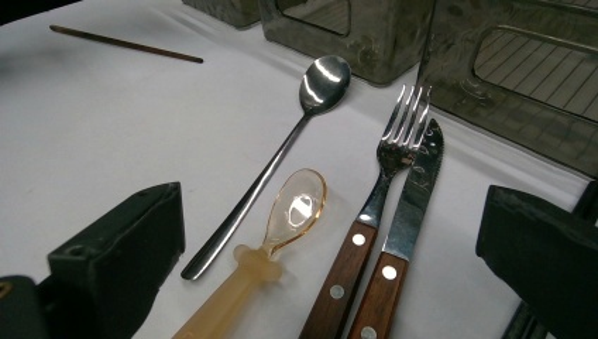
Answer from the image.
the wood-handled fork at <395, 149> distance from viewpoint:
18.6cm.
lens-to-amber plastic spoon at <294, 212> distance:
16.0cm.
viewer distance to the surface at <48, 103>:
27.6cm.
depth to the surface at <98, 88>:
28.5cm.
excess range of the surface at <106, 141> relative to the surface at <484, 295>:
9.9cm.
